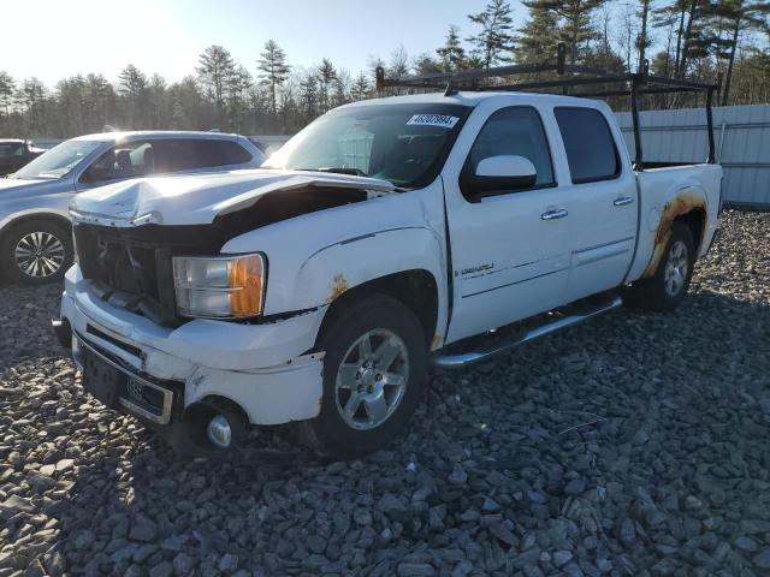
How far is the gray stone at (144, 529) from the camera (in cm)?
269.5
